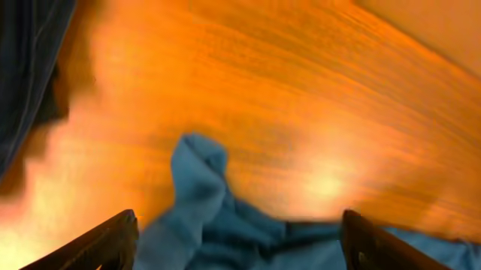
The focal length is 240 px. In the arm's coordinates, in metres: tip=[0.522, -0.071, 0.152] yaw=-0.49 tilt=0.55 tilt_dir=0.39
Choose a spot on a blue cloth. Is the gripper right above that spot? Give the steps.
Blue cloth: pixel (213, 233)
Spot straight below the gripper: (181, 162)
Error right in the picture: about 0.033 m
Error up in the picture: about -0.080 m
Picture right, in the arm's axes = (cos(yaw), sin(yaw)) = (cos(-0.49), sin(-0.49)) = (0.882, -0.471)
Picture up, in the arm's axes = (-sin(yaw), cos(yaw)) = (0.471, 0.882)
Move = error right * picture right + error up * picture up = 0.033 * (0.882, -0.471) + (-0.080) * (0.471, 0.882) = (-0.009, -0.086) m
Target = tip + move = (0.522, -0.071) + (-0.009, -0.086) = (0.513, -0.157) m
Distance to move = sqrt((-0.009)^2 + (-0.086)^2) = 0.086 m
Lined up (within 0.02 m)? 0.086 >= 0.02, so no
